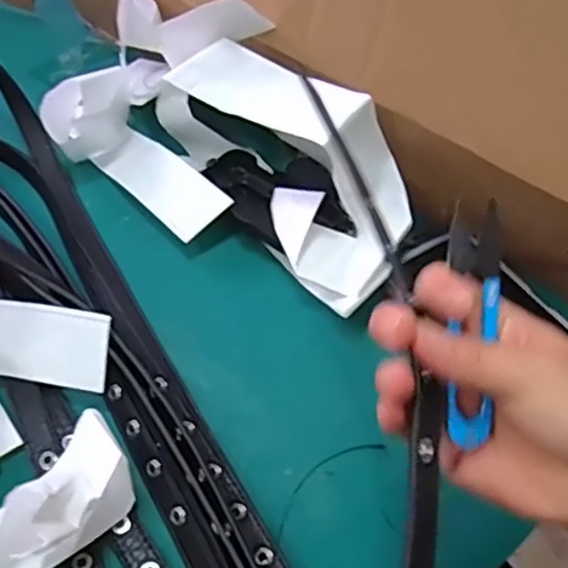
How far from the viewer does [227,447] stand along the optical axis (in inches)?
15.90

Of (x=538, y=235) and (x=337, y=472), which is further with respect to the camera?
(x=538, y=235)

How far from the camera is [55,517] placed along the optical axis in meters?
0.325

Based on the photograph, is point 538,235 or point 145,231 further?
point 145,231

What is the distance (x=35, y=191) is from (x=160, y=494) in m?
0.270

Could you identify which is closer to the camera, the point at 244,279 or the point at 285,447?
the point at 285,447

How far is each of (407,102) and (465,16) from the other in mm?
61

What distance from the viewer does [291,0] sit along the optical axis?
0.468m

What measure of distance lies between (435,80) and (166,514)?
0.307 metres

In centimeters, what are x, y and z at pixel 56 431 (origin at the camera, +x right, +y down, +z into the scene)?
(-13.2, 8.6, 39.9)

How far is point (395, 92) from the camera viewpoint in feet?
1.475

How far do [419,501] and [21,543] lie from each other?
0.177 meters

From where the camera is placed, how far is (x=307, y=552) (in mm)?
367

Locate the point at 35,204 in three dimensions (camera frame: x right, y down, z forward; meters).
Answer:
(-0.188, -0.061, 0.518)

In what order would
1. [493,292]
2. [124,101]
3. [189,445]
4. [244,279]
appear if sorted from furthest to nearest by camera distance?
1. [124,101]
2. [244,279]
3. [189,445]
4. [493,292]

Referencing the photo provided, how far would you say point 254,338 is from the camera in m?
0.453

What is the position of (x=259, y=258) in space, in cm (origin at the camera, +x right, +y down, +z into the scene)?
(-1.7, -1.8, 49.3)

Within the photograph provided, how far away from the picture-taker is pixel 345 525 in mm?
376

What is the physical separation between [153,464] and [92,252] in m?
0.167

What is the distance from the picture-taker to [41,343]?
405mm

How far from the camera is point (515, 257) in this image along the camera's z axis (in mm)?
475

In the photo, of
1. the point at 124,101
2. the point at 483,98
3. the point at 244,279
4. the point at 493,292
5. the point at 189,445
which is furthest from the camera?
the point at 124,101

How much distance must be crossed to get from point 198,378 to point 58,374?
0.084 metres
